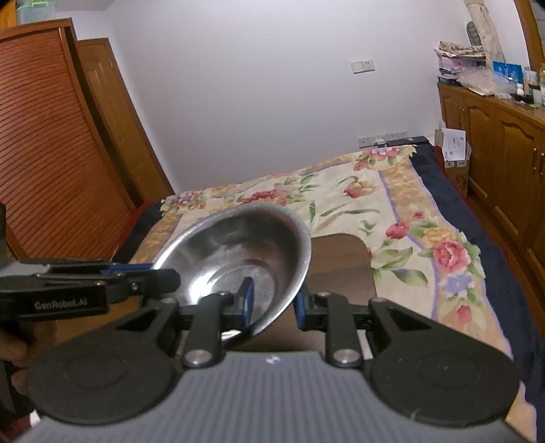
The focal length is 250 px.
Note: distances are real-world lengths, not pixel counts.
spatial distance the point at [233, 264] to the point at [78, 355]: 6.2 in.
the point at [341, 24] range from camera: 50.9 in.
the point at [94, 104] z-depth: 37.4 in.
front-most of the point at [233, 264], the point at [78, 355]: The point at [78, 355].
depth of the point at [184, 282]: 7.6 in.
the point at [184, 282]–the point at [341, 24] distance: 73.9 in.
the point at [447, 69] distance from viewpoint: 45.9 in.
